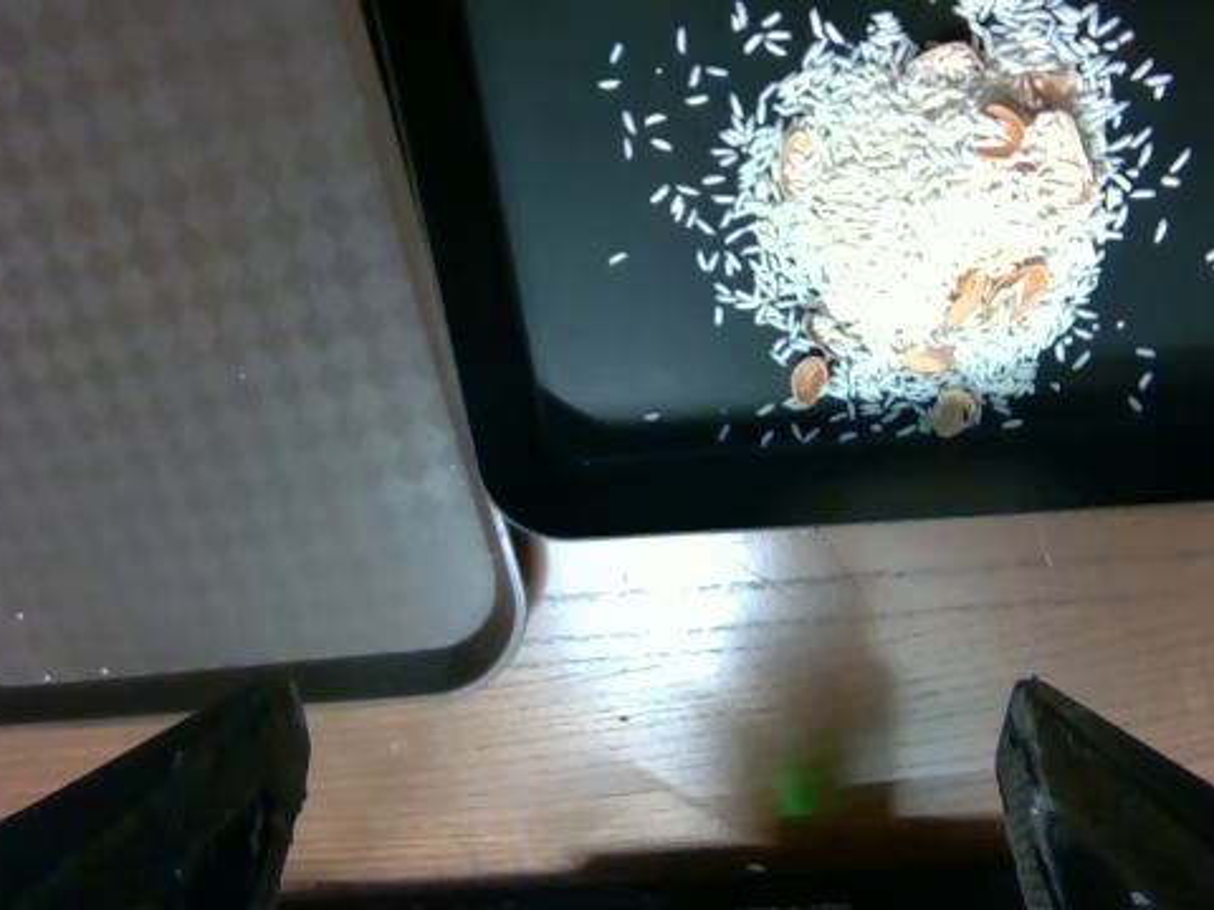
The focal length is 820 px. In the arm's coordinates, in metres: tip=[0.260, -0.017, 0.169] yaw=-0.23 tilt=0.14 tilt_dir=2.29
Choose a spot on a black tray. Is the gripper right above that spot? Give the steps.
Black tray: at (590, 345)
Where the gripper would land: (710, 369)
Offset right in the image: about -0.038 m
Offset up in the image: about 0.006 m
Image right, in the arm's axes = (cos(yaw), sin(yaw)) = (cos(-0.23), sin(-0.23)) = (0.974, -0.228)
Image up, in the arm's axes = (-sin(yaw), cos(yaw)) = (0.228, 0.974)
Move = offset right * image right + offset up * image up = -0.038 * (0.974, -0.228) + 0.006 * (0.228, 0.974) = (-0.036, 0.015) m
Goal = tip + move = (0.260, -0.017) + (-0.036, 0.015) = (0.224, -0.002) m
Distance to move = sqrt((-0.036)^2 + 0.015^2) = 0.039 m
Lined up (within 0.02 m)? 0.039 >= 0.02, so no
